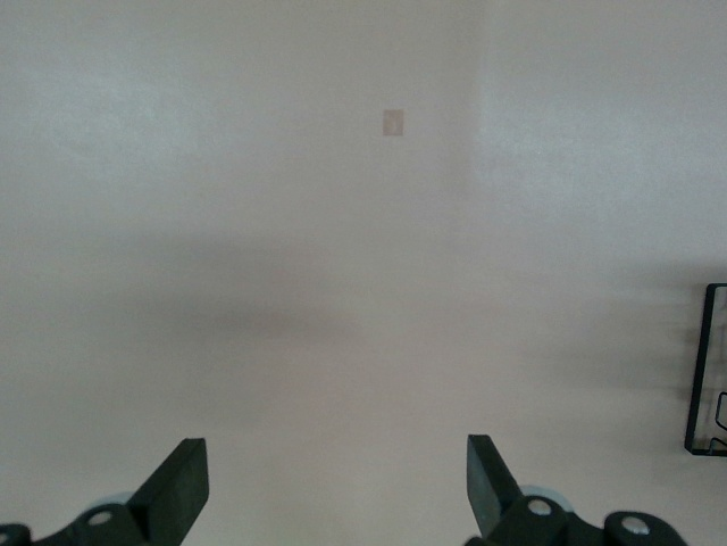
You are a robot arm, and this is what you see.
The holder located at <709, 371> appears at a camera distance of 55.1 cm.
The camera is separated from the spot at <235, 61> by 51.7 cm.
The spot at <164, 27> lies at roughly 51.4 cm from the camera.
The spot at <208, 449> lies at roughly 61.3 cm from the camera.
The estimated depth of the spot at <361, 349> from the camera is 57.4 cm.
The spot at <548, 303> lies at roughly 54.9 cm from the camera.
